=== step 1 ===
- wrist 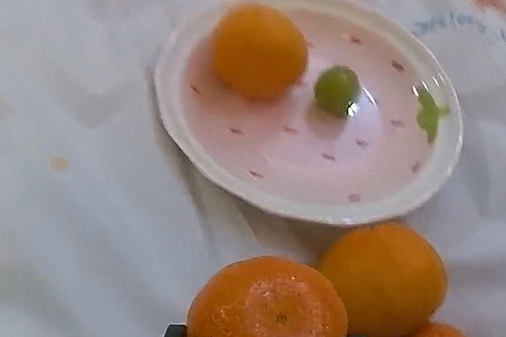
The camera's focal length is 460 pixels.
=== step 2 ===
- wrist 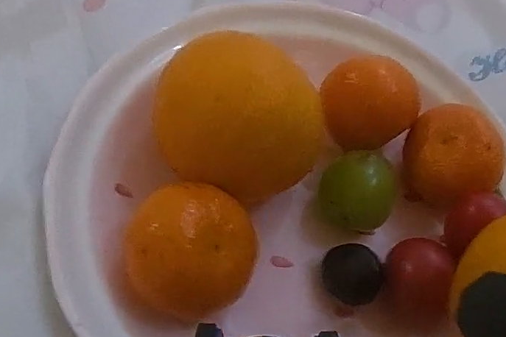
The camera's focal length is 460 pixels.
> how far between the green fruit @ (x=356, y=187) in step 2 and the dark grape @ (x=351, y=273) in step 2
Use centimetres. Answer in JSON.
{"answer_cm": 3}
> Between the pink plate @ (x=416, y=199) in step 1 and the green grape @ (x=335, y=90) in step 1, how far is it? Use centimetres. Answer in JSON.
{"answer_cm": 9}
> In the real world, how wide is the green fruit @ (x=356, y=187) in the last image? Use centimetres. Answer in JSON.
{"answer_cm": 3}
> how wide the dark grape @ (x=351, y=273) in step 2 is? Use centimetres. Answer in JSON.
{"answer_cm": 2}
